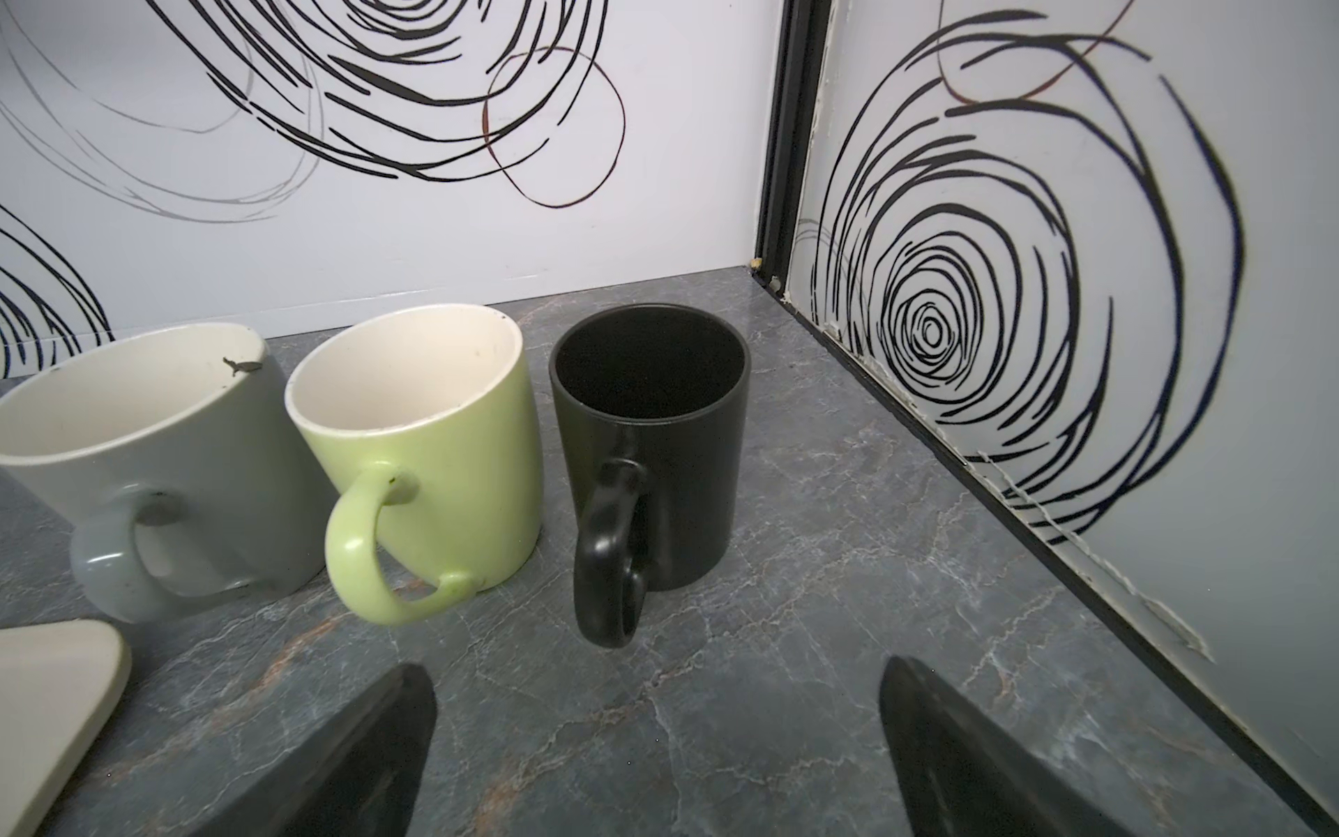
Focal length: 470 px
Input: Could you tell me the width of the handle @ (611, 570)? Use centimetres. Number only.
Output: 1.8
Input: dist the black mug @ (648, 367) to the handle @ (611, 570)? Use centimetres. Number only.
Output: 10.3
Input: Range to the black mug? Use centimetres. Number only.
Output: 22.4
